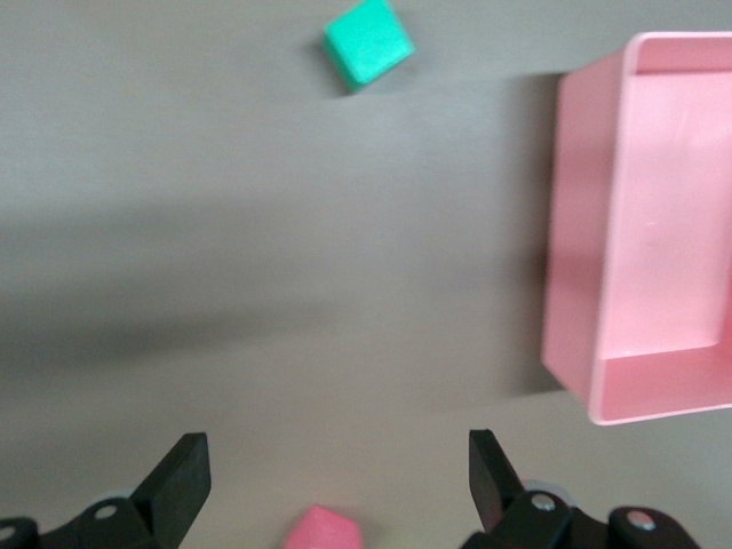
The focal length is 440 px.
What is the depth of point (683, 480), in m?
0.570
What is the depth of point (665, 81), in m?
0.428
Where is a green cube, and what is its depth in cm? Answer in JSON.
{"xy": [366, 42], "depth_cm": 32.8}
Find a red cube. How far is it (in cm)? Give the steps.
Location: (319, 531)
Edge pixels: (293, 527), (358, 527)
Span in pixels = 358 - 293 = 65 px
Physical span ~ 7.3 cm
Depth = focal length * physical span / span in pixels = 440 * 7.3 / 65 = 49.4 cm
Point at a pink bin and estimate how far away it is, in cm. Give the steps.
Location: (577, 251)
Edge pixels: (636, 36), (636, 420)
Span in pixels = 420 - 36 = 384 px
Physical span ~ 32.4 cm
Depth = focal length * physical span / span in pixels = 440 * 32.4 / 384 = 37.1 cm
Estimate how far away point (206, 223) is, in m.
0.391
